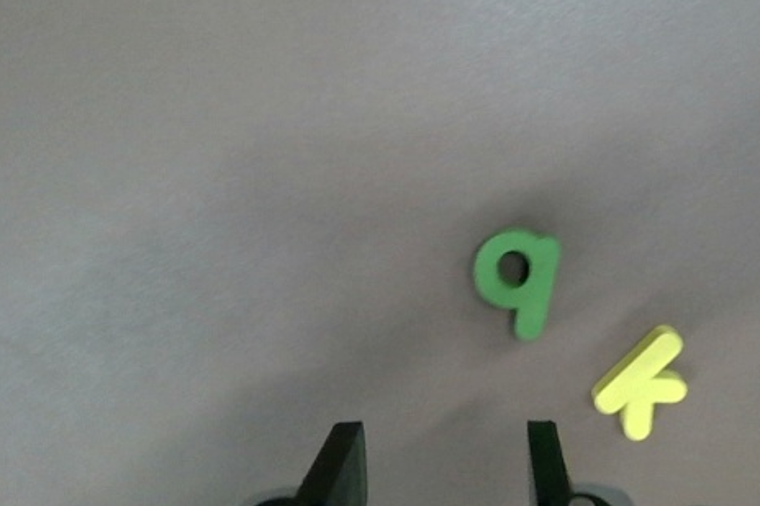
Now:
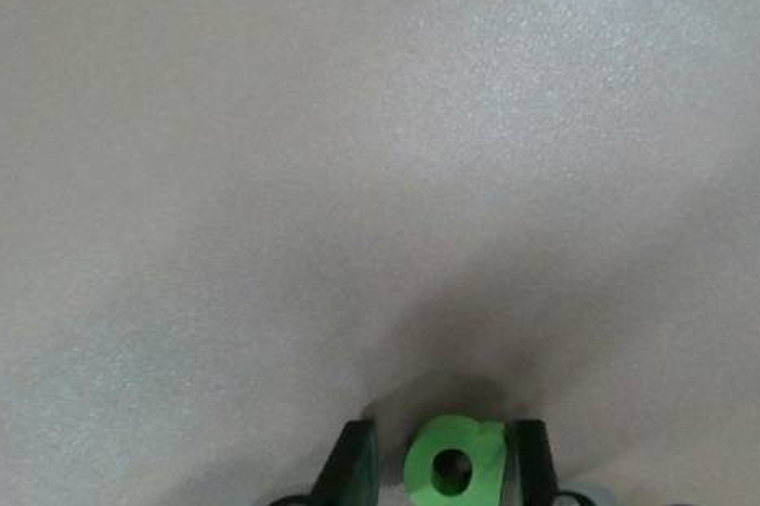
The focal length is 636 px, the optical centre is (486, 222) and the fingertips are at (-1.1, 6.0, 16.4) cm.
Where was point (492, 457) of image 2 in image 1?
[545, 259]
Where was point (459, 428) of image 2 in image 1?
[516, 238]
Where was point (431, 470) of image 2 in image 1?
[496, 268]
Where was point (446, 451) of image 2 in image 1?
[507, 254]
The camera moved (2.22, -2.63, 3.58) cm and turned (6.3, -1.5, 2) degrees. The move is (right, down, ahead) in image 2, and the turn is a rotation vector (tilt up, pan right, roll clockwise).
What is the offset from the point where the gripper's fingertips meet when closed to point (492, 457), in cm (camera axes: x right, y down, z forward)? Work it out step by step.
Same point in image 1: (545, 259)
Lens distortion: small
With the camera's turn undone = (545, 259) rotated by (-6.3, 1.5, -2) degrees = (565, 328)
Parallax in y = 328 − 457 = -129 px
Pixels from centre = 328 − 222 = 106 px
Depth = (focal length × move down − pixels from centre × move ahead) / parallax = (636 × (-2.63) − 106 × 3.58) / (-129) = (-1672.68 − 379.48) / (-129) = -2052.16 / (-129) = 15.9 cm
Right of the camera = (x − centre x) × depth / focal length = (492 − 486) × 15.9 / 636 = 0.2 cm
Down from the camera = (y − centre y) × depth / focal length = (457 − 222) × 15.9 / 636 = 5.9 cm
From the fingertips = (right, down, depth) − fingertips = (0.2, 5.9, 15.9) − (-1.1, 6.0, 16.4) = (1.3, -0.1, -0.5) cm
Between the fingers? yes
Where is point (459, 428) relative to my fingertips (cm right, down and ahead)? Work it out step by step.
Same point in image 1: (516, 238)
Lens distortion: small
With the camera's turn undone = (516, 238) rotated by (-6.3, 1.5, -2) degrees = (535, 307)
Parallax in y = 307 − 428 = -121 px
Pixels from centre = 307 − 222 = 85 px
Depth = (focal length × move down − pixels from centre × move ahead) / parallax = (636 × (-2.63) − 85 × 3.58) / (-121) = (-1672.68 − 304.3) / (-121) = -1976.98 / (-121) = 16.3 cm
Right of the camera = (x − centre x) × depth / focal length = (459 − 486) × 16.3 / 636 = -0.7 cm
Down from the camera = (y − centre y) × depth / focal length = (428 − 222) × 16.3 / 636 = 5.3 cm
From the fingertips = (right, down, depth) − fingertips = (-0.7, 5.3, 16.3) − (-1.1, 6.0, 16.4) = (0.4, -0.7, -0.1) cm
Between the fingers? yes
